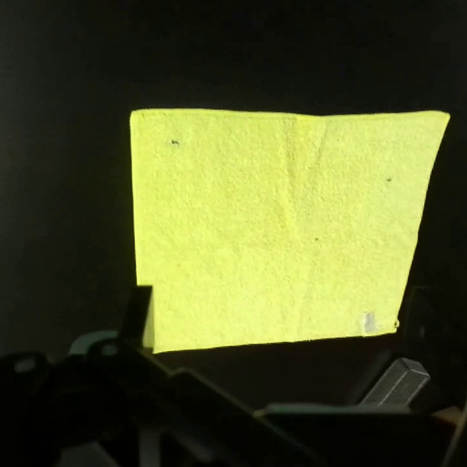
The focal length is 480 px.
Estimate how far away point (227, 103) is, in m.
0.498
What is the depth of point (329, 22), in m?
0.475
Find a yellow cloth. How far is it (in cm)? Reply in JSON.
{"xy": [278, 195], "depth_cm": 55.8}
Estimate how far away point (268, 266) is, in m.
0.605
